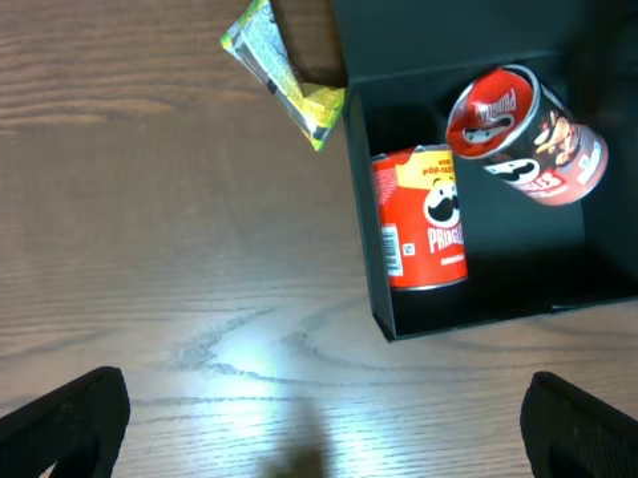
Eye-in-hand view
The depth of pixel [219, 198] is thirty-seven centimetres.
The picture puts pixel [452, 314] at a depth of thirty-five centimetres.
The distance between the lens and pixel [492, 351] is thirty-eight centimetres.
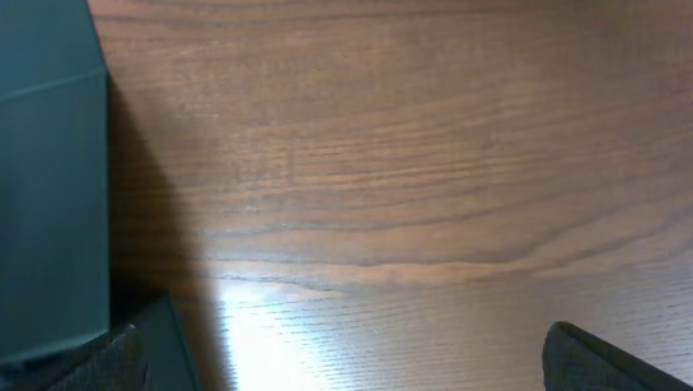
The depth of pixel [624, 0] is twenty-nine centimetres.
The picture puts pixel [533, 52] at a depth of twenty-nine centimetres.
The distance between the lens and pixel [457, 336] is thirty-one centimetres.
